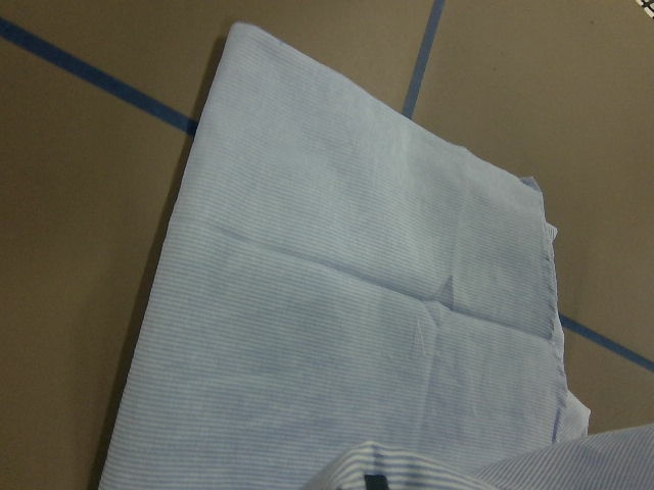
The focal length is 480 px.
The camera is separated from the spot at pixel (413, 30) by 0.395 metres.
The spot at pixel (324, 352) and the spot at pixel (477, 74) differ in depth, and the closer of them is the spot at pixel (324, 352).
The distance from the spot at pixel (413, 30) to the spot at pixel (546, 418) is 0.342 metres.
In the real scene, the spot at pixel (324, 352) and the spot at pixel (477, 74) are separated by 0.287 metres, point to point.
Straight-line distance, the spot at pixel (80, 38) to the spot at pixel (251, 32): 0.106 metres.
